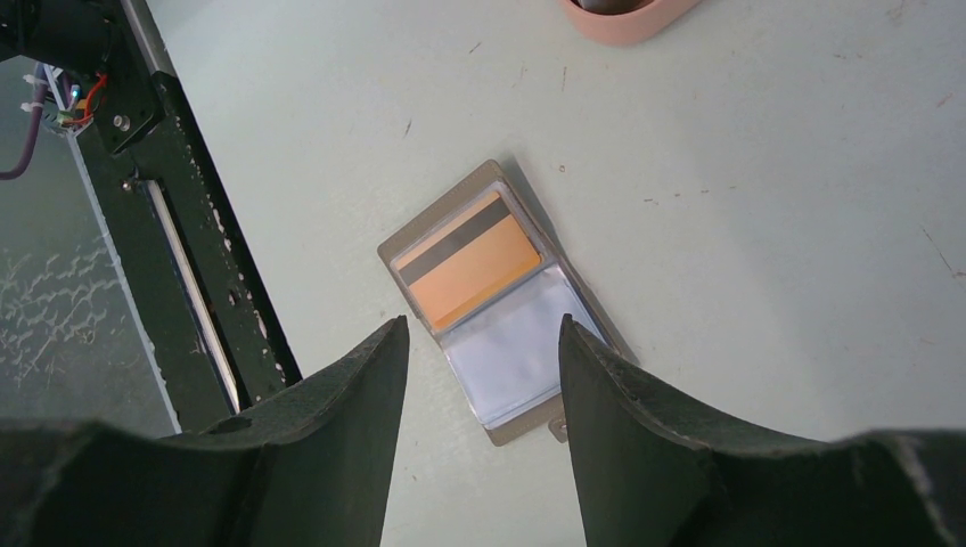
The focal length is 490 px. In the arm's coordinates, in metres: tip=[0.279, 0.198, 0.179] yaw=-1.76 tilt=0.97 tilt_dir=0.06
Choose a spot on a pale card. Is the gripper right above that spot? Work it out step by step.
Pale card: at (518, 353)
Going straight down, the gripper lands at: (572, 309)
Error right in the image ≈ -0.032 m
Error up in the image ≈ -0.029 m
Image right, in the arm's axes = (cos(yaw), sin(yaw)) = (cos(-1.76), sin(-1.76)) = (-0.188, -0.982)
Image up, in the arm's axes = (-sin(yaw), cos(yaw)) = (0.982, -0.188)
Move = error right × image right + error up × image up = -0.032 × (-0.188, -0.982) + (-0.029) × (0.982, -0.188) = (-0.022, 0.037) m
Target = tip + move = (0.279, 0.198) + (-0.022, 0.037) = (0.257, 0.235) m
Distance to move = √((-0.022)² + 0.037²) = 0.043 m
Lined up (within 0.02 m)? 0.043 ≥ 0.02, so no
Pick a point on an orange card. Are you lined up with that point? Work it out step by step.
Orange card: at (479, 274)
Going straight down, the gripper lands at: (572, 309)
Error right in the image ≈ -0.057 m
Error up in the image ≈ 0.023 m
Image right, in the arm's axes = (cos(yaw), sin(yaw)) = (cos(-1.76), sin(-1.76)) = (-0.188, -0.982)
Image up, in the arm's axes = (-sin(yaw), cos(yaw)) = (0.982, -0.188)
Move = error right × image right + error up × image up = -0.057 × (-0.188, -0.982) + 0.023 × (0.982, -0.188) = (0.033, 0.052) m
Target = tip + move = (0.279, 0.198) + (0.033, 0.052) = (0.312, 0.250) m
Distance to move = √(0.033² + 0.052²) = 0.062 m
Lined up (within 0.02 m)? 0.062 ≥ 0.02, so no
